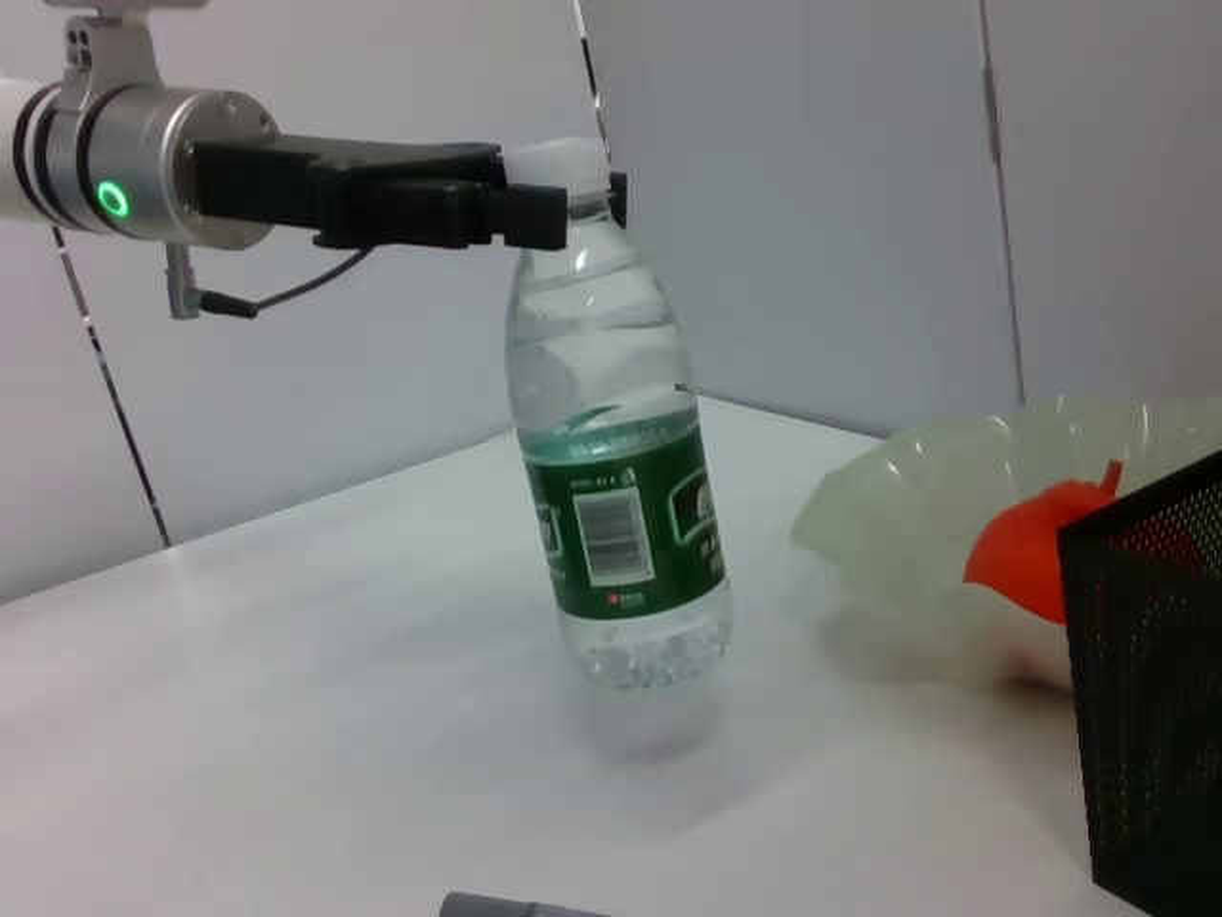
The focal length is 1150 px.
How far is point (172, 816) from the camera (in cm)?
46.9
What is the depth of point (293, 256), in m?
0.83
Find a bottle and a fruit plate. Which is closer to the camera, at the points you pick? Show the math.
Bottle: pixel (596, 358), depth ≈ 37.5 cm
Fruit plate: pixel (898, 520), depth ≈ 52.1 cm
Depths: 37.5 < 52.1
Closer: bottle
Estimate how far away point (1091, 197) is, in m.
0.55
